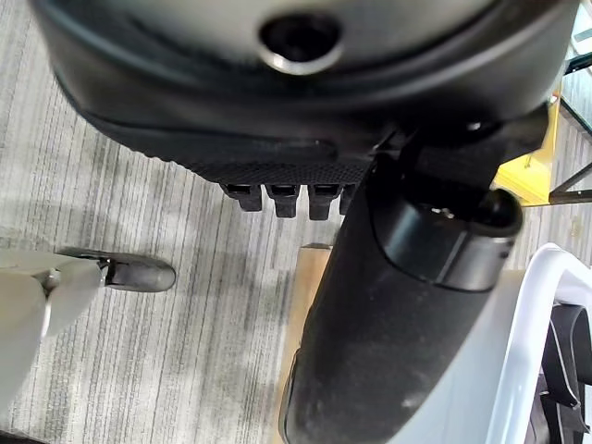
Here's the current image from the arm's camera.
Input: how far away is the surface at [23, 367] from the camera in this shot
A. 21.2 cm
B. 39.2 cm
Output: A
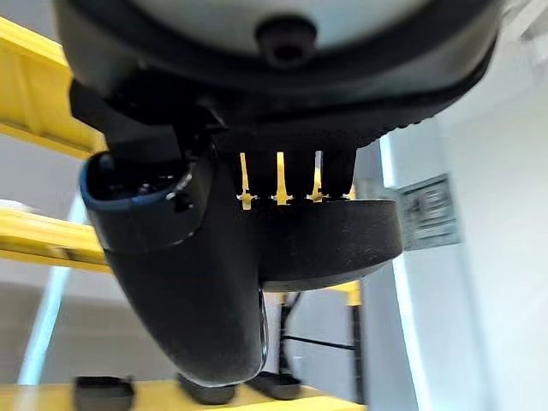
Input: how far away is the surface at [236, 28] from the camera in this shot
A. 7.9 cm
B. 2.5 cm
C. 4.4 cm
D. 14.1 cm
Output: C
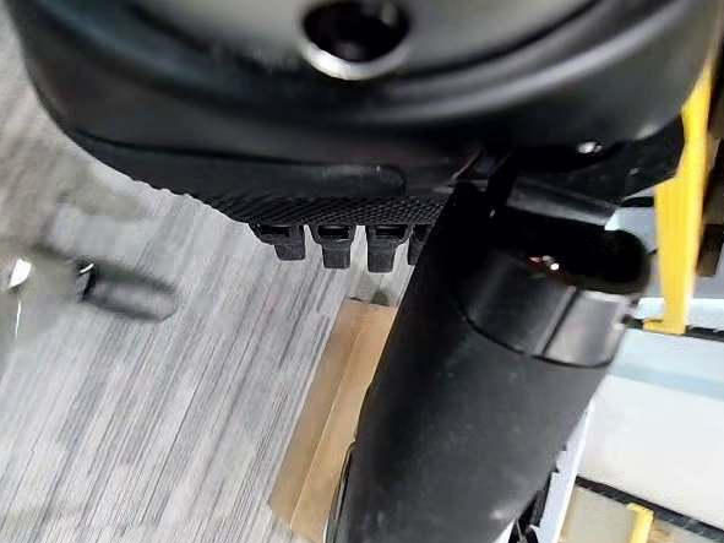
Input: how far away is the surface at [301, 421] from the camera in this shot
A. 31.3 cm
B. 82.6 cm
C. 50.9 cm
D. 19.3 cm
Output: B
